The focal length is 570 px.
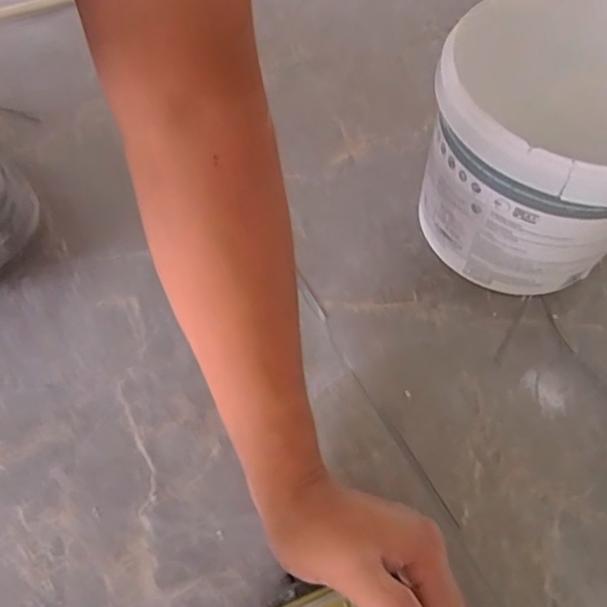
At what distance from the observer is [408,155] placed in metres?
0.564

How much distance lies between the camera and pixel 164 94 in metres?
0.319

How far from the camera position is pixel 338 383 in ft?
1.430

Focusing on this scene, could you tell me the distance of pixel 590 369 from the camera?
449 millimetres

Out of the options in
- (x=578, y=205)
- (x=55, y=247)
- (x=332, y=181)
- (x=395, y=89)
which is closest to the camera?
(x=578, y=205)

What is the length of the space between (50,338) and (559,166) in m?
0.382

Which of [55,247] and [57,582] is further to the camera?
[55,247]

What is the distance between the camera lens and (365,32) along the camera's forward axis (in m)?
0.669

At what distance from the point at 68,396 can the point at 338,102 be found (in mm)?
397

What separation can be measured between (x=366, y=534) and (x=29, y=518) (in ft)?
0.762

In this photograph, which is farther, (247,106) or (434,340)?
(434,340)

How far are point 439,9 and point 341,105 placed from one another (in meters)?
0.197

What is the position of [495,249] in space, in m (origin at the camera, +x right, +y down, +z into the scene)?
(0.148, -0.041, 0.438)

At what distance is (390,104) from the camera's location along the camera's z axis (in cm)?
60.6

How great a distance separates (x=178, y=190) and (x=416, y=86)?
0.383 m

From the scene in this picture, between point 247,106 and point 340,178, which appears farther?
point 340,178

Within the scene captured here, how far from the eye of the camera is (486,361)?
45.1cm

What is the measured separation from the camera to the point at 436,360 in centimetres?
45.0

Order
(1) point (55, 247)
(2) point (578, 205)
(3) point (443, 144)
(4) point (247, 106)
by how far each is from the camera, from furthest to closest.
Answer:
(1) point (55, 247) > (3) point (443, 144) > (2) point (578, 205) > (4) point (247, 106)

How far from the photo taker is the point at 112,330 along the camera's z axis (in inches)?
17.72

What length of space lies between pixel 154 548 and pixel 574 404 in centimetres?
32.8

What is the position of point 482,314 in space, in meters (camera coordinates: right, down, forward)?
(0.150, 0.009, 0.474)

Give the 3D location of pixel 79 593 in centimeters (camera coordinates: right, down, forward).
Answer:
(-14.3, 18.4, 34.9)
